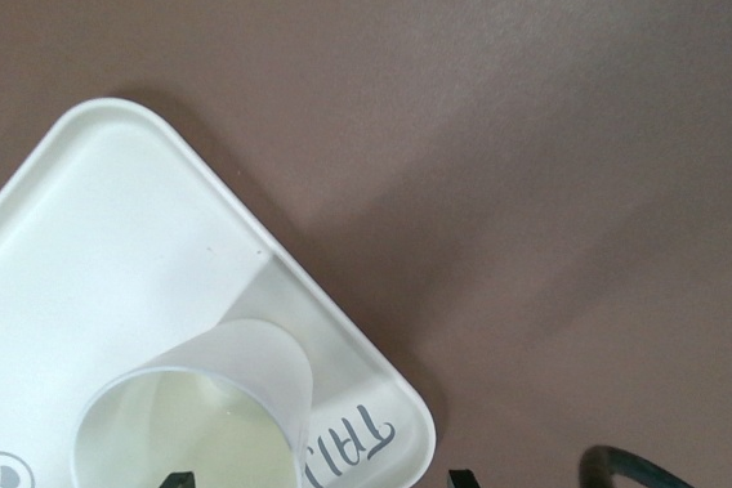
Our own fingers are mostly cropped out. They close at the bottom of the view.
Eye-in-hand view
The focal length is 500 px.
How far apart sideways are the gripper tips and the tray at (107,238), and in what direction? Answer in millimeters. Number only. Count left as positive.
+99
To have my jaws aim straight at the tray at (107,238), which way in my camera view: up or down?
up
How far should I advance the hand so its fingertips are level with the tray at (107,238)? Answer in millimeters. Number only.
70
